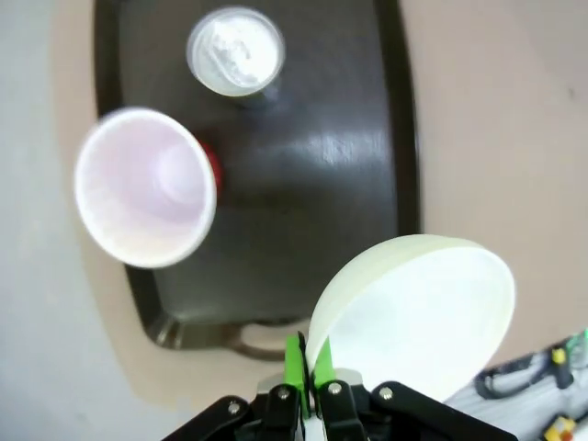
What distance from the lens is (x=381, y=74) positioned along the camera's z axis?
276 millimetres

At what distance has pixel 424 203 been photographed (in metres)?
0.31

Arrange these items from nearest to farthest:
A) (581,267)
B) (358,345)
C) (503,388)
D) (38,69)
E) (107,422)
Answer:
1. (358,345)
2. (38,69)
3. (581,267)
4. (107,422)
5. (503,388)

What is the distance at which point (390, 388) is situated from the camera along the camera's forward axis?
0.09 meters

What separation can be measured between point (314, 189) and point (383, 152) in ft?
0.24

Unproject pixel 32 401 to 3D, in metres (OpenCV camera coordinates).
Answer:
(-0.458, 0.308, 0.393)

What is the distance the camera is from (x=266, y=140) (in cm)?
28.9

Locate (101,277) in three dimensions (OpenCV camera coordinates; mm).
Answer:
(-213, 58, 325)

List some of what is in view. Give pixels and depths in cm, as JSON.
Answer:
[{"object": "can", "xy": [235, 50], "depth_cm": 16.4}]

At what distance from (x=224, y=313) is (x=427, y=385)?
9.11 inches

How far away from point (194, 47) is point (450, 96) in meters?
0.24

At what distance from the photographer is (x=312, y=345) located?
0.375ft

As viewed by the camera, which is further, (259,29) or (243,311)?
(243,311)

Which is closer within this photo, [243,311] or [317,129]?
[317,129]

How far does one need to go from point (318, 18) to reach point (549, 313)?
1.526ft

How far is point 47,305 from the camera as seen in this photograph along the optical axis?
33.8 centimetres

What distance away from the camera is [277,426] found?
0.270 feet

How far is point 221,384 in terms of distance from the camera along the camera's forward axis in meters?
0.36
